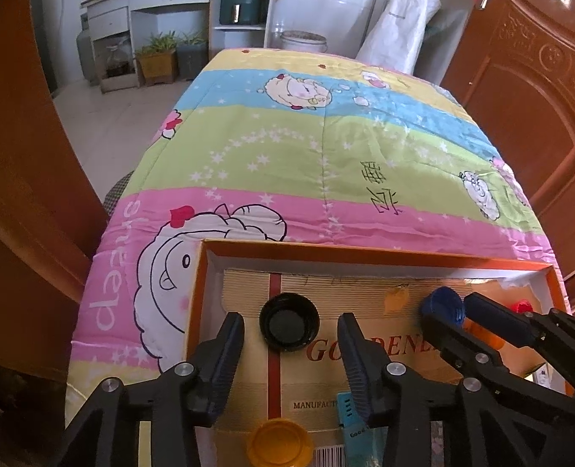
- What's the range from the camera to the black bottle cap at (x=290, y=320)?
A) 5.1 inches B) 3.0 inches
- A) 5.1 inches
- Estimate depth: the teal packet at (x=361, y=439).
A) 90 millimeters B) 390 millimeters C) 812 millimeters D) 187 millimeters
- A) 90 millimeters
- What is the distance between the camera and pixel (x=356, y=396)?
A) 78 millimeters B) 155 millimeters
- A) 78 millimeters
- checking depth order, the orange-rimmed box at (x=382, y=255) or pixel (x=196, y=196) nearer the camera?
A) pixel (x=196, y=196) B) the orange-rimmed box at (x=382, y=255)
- B) the orange-rimmed box at (x=382, y=255)
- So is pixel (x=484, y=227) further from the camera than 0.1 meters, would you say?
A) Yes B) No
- A) Yes
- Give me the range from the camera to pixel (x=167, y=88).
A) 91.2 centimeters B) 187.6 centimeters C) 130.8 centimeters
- C) 130.8 centimeters
